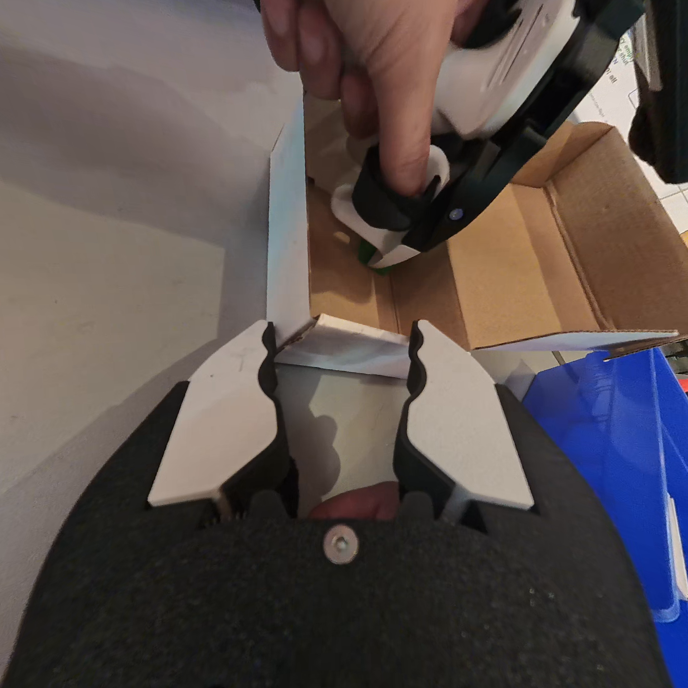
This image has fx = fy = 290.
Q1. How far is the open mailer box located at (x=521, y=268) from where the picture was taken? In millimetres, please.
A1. The depth is 198 mm.

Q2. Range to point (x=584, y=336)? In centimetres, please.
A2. It's roughly 13.8 cm from the lens.

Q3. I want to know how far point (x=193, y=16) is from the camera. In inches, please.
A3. 8.0 in.

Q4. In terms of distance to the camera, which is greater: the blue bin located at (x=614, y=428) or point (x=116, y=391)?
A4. I'd go with the blue bin located at (x=614, y=428).

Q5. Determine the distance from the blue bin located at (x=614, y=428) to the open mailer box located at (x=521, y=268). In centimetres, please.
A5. About 11.8 cm.

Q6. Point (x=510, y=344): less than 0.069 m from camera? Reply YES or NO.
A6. NO.

